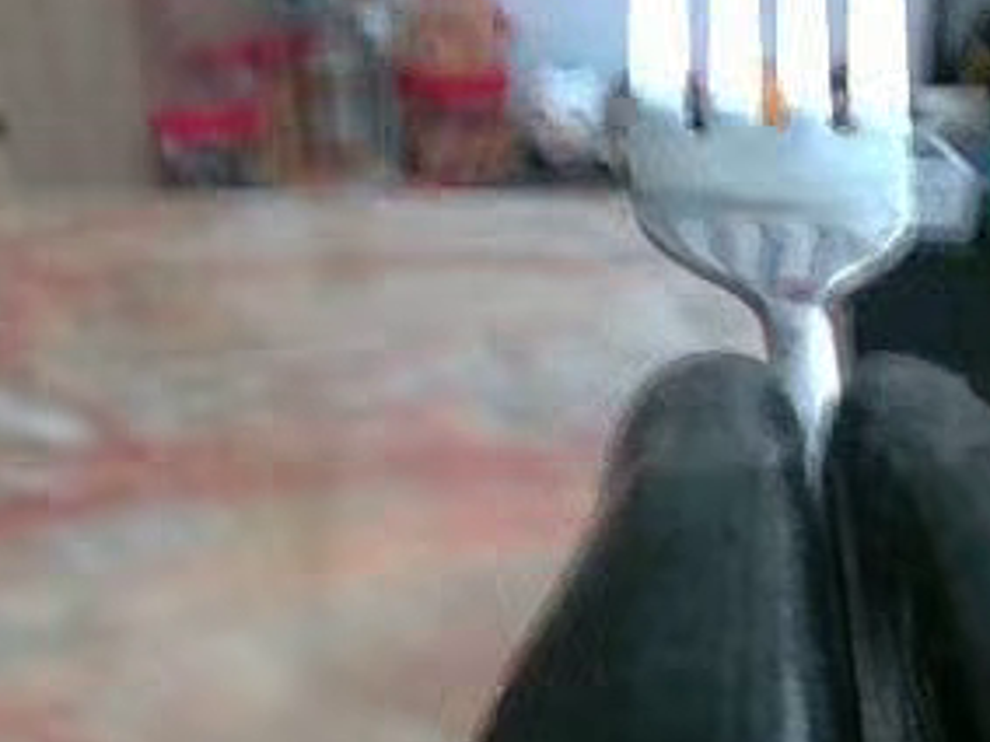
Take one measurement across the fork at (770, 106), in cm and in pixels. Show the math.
True size: about 2.3 cm
Edges: (634, 106), (907, 106)
Apparent size = 907 - 634 = 273 px
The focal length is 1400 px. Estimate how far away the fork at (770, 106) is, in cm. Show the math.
Distance from the camera = focal length * true size / apparent size = 1400 * 2.3 / 273 = 11.8 cm
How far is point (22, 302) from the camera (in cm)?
74.3
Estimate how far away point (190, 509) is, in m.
0.483
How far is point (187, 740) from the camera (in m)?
0.354
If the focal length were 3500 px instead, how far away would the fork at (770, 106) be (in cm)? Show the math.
Distance from the camera = focal length * true size / apparent size = 3500 * 2.3 / 273 = 29.5 cm
